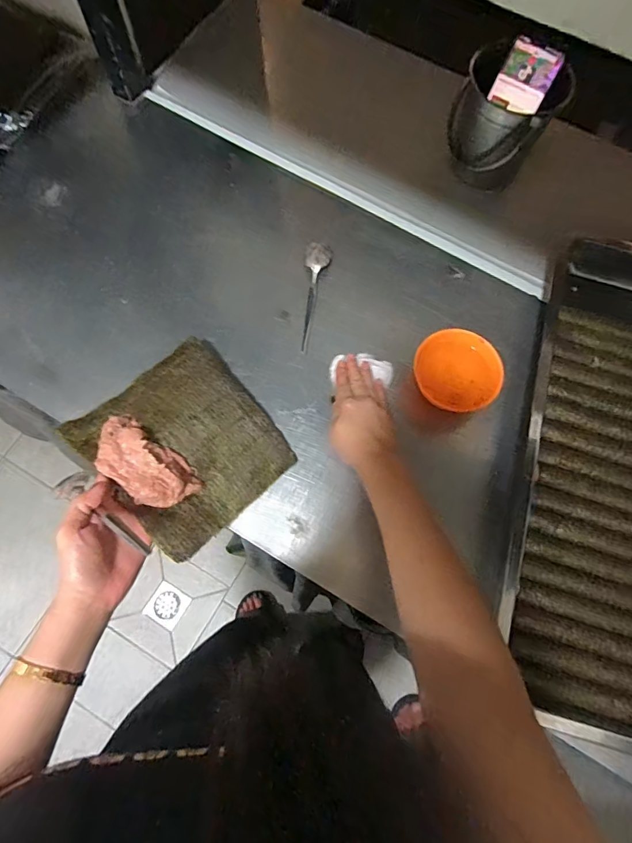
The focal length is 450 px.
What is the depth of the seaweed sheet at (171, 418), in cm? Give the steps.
Edge pixels: (125, 388), (236, 518)
True span ≈ 19.2 cm
Span in pixels = √((236 − 125)² + (518 − 388)²) = 171 px
Depth = focal length × true span ÷ span in pixels = 450 × 19.2 ÷ 171 = 50.5 cm
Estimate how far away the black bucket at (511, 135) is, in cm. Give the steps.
Edge pixels: (564, 60), (472, 186)
True span ≈ 22.9 cm
Span in pixels = √((564 − 472)² + (186 − 60)²) = 156 px
Depth = focal length × true span ÷ span in pixels = 450 × 22.9 ÷ 156 = 66.1 cm
